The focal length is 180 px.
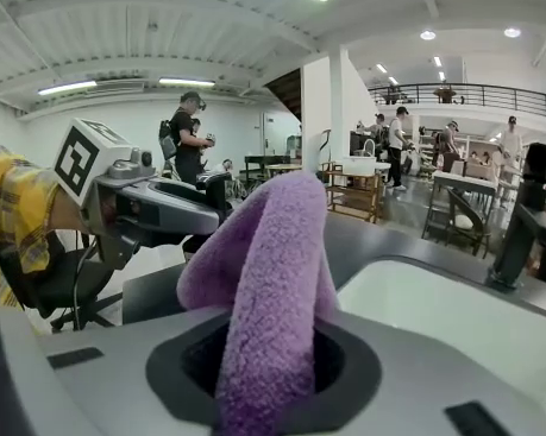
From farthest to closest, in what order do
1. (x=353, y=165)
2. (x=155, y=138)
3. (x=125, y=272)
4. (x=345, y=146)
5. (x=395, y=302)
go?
1. (x=155, y=138)
2. (x=345, y=146)
3. (x=353, y=165)
4. (x=125, y=272)
5. (x=395, y=302)

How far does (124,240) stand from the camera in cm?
16.0

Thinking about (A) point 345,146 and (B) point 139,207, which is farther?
(A) point 345,146

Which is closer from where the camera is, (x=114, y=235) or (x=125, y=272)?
(x=114, y=235)

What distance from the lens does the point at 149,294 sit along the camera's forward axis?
19.1cm

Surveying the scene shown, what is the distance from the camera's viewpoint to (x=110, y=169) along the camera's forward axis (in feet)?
0.44

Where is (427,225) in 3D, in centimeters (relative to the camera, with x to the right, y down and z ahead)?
(181.0, 9.7, 174.0)

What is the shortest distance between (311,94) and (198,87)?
116.60 inches

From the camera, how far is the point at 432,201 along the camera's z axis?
1621 mm

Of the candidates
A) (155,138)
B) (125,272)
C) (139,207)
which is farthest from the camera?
(155,138)

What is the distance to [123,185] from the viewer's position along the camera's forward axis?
133 mm

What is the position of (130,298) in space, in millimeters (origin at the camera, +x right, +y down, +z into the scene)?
(-178, 104, 179)

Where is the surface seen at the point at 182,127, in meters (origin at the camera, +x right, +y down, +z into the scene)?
(-0.970, -0.972, 1.672)

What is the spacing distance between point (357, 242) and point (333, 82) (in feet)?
9.89

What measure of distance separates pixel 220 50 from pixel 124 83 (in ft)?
7.52

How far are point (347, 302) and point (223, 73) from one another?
4432 mm

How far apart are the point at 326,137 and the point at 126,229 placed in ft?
12.00

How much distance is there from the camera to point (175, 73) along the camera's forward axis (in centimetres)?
273.8

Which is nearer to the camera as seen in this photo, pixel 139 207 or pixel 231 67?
pixel 139 207

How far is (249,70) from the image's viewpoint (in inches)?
130.99

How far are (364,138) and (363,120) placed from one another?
169.3 cm

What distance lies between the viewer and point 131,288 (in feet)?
0.64

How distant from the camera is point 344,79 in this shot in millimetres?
2232
